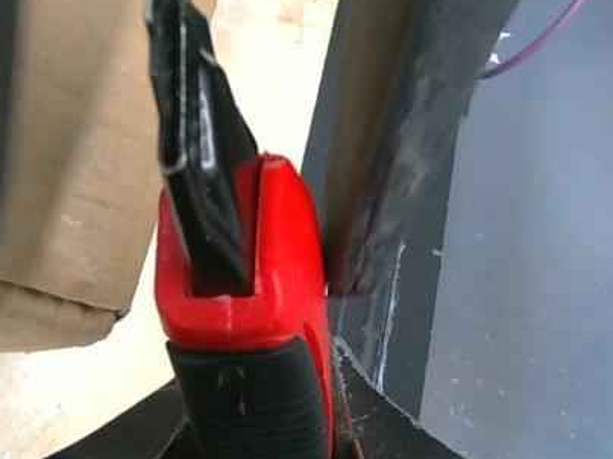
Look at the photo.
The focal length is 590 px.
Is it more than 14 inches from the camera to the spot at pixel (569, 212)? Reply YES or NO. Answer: YES.
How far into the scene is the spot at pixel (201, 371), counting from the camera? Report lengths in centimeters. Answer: 7.0
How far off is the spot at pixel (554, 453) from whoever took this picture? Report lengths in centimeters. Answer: 55.6
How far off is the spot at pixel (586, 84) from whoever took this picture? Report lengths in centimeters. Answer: 73.3
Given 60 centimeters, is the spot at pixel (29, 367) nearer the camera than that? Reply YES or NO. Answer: YES.
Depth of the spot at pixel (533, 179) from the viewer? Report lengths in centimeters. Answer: 61.6
